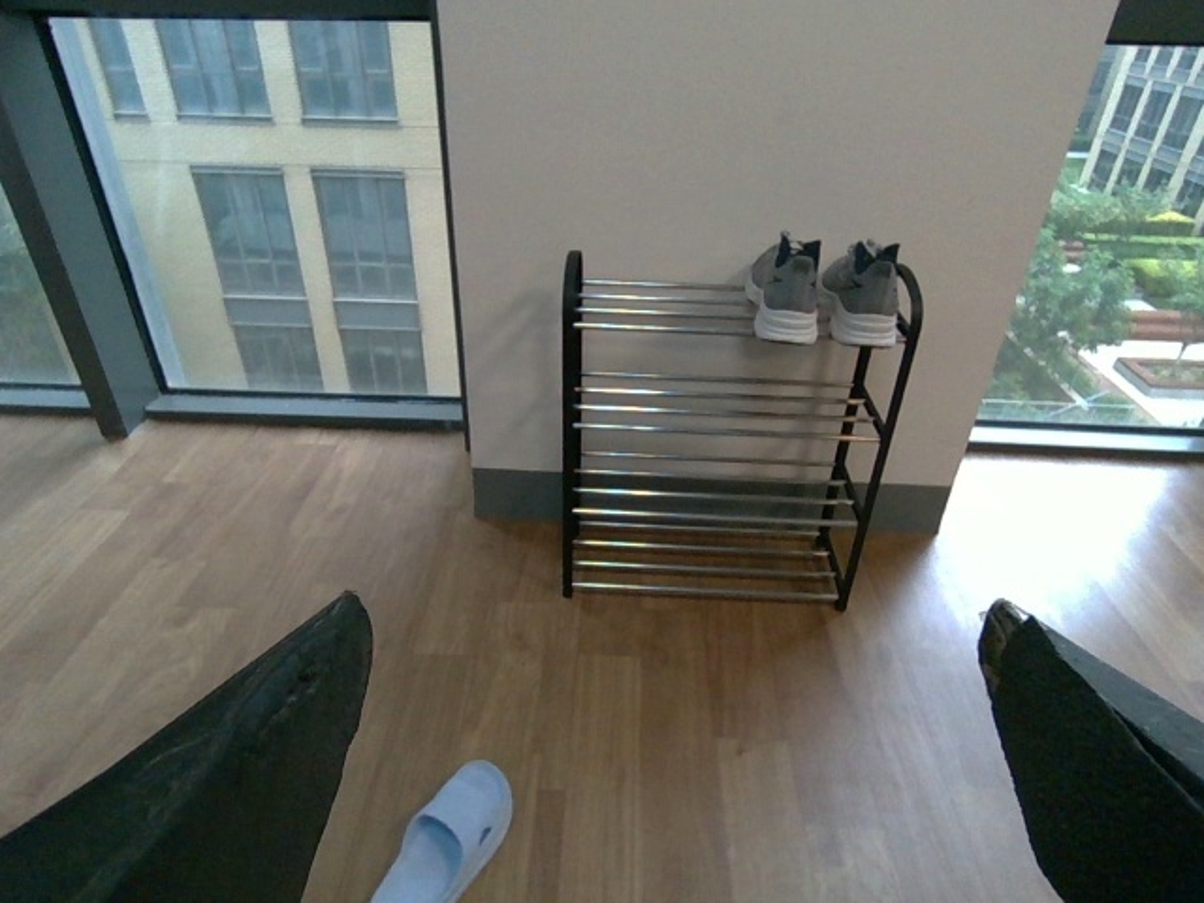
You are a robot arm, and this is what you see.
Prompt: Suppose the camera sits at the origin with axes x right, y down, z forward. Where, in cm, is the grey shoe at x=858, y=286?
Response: [32.0, -21.8, 93.2]

